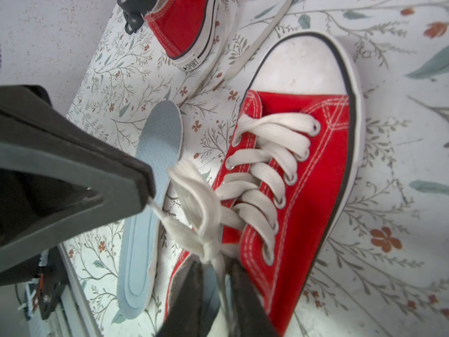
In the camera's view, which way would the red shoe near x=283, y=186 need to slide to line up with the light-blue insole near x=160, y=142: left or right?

left

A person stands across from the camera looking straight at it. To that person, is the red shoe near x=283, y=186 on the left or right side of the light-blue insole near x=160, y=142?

left

